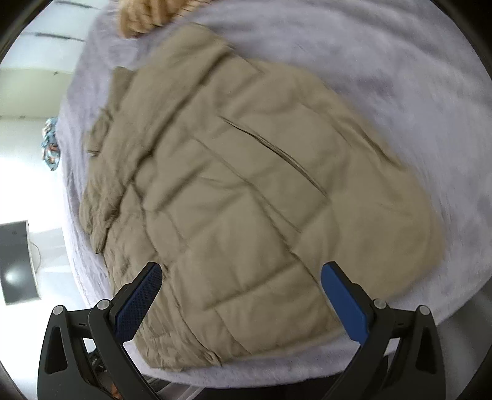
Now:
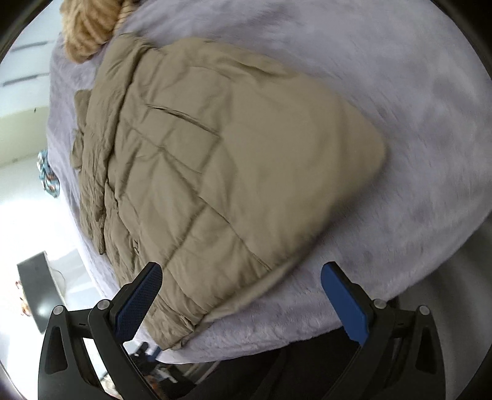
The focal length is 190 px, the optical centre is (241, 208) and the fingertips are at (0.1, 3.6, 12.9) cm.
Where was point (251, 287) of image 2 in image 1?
[316, 337]
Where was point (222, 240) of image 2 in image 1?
[304, 296]
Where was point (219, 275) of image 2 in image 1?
[290, 327]
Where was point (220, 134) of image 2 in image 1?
[328, 196]
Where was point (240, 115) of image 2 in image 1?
[353, 186]
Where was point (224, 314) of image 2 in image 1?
[268, 357]
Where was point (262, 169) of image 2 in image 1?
[367, 245]
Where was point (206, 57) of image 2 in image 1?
[325, 105]
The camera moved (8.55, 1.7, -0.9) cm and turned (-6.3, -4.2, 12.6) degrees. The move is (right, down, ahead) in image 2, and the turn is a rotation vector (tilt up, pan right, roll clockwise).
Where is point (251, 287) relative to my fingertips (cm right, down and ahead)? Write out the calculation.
Match in image 1: (316, 337)
Lens distortion: too large to triangulate
Depth ≈ 14.5 cm
Right of the camera ≈ 0.8 cm
Down from the camera ≈ 6.4 cm
From the fingertips = (right, down, depth) − fingertips = (0.8, 6.4, 14.5) − (0.1, 3.6, 12.9) = (0.7, 2.8, 1.6) cm
Is that point where the fingertips would close? no
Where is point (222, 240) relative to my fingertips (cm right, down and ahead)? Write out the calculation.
Match in image 1: (304, 296)
Lens distortion: too large to triangulate
Depth ≈ 14.1 cm
Right of the camera = (x − centre x) × depth ÷ focal length = (222 − 241) × 14.1 ÷ 190 = -1.4 cm
Down from the camera = (y − centre y) × depth ÷ focal length = (240 − 208) × 14.1 ÷ 190 = 2.4 cm
From the fingertips = (right, down, depth) − fingertips = (-1.4, 2.4, 14.1) − (0.1, 3.6, 12.9) = (-1.5, -1.2, 1.2) cm
Is that point where the fingertips would close? maybe
